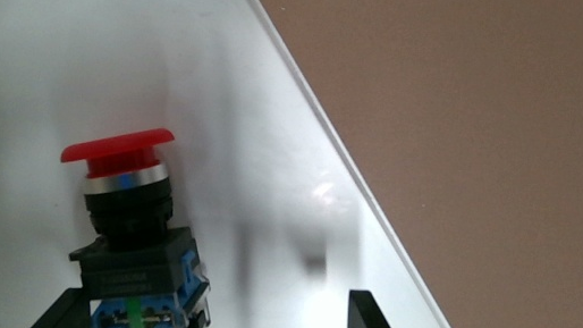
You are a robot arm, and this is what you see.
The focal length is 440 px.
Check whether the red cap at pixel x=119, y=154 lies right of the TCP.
no
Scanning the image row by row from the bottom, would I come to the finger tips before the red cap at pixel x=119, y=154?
yes
